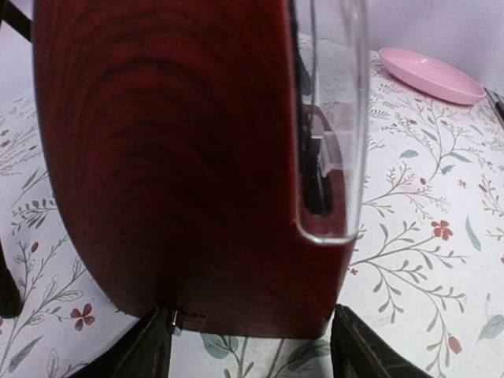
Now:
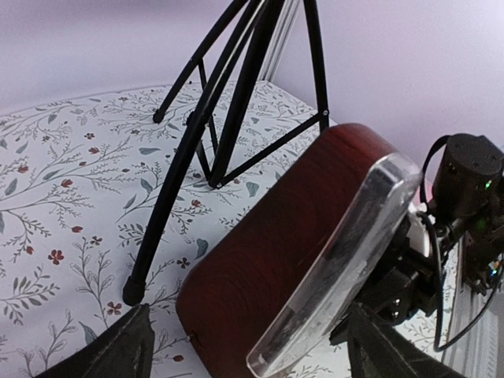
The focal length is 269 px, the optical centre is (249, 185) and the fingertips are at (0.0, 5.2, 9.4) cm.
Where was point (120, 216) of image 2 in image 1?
[16, 198]
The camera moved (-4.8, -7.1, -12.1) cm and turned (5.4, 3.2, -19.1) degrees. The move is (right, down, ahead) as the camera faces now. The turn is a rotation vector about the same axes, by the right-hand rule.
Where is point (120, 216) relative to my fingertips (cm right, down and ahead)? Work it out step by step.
Same point in image 1: (16, 198)
Lens distortion: too large to triangulate
Depth by eye ~ 27.0 cm
Right of the camera ~ -14.2 cm
Down from the camera ~ 3.4 cm
Offset = (right, down, depth) - fingertips = (-14.2, 3.4, 27.0) - (0.0, 5.2, 9.4) = (-14.2, -1.8, 17.6) cm
Between the fingers? no
